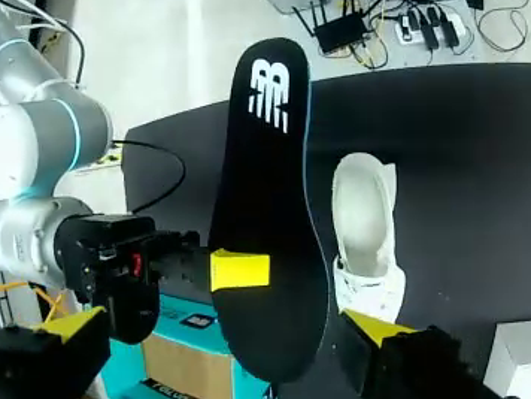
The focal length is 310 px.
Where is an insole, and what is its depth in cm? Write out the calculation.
Pixel: (273, 323)
Endpoints: (214, 215), (309, 208)
Size in pixels = √((309 - 214)² + (215 - 208)²) = 95 px
True size ≈ 6.8 cm
Depth = focal length · true size / size in pixels = 310 · 6.8 / 95 = 22.2 cm
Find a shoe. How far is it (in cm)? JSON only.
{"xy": [369, 278], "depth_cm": 30.7}
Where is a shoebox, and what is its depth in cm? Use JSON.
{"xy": [179, 378], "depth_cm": 70.5}
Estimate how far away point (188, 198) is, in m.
0.65
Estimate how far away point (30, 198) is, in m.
0.30
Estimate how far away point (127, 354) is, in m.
0.73
